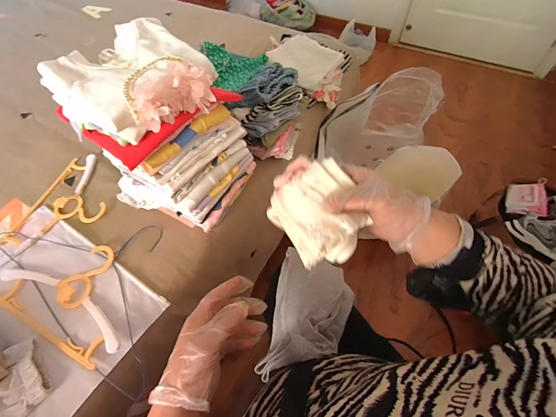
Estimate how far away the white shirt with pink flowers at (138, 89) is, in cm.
39.3
